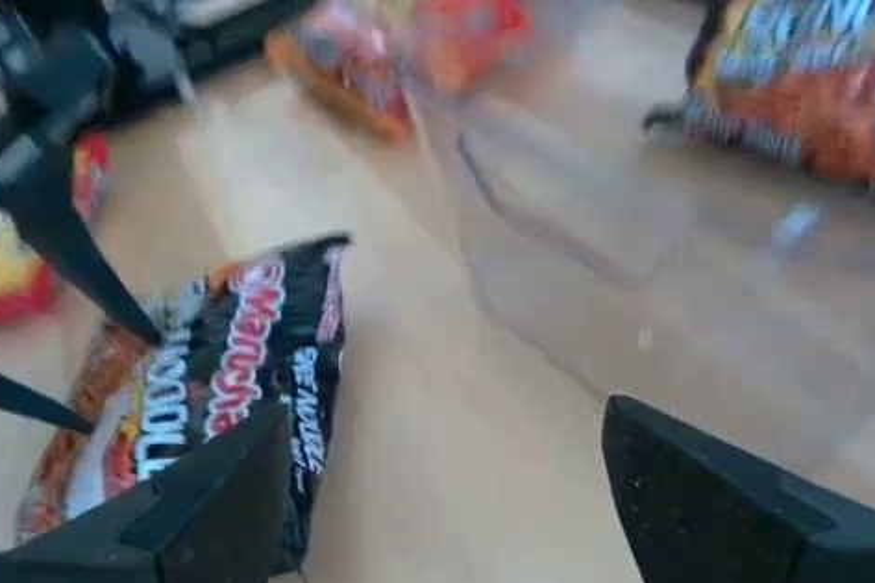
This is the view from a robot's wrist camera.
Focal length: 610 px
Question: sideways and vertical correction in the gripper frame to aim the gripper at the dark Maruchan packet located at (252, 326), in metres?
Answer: left: 0.062, down: 0.023

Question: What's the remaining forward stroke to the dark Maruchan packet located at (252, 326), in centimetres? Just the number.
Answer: 12.1

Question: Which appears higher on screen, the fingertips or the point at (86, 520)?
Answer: the fingertips

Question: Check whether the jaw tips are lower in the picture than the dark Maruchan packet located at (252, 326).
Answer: yes

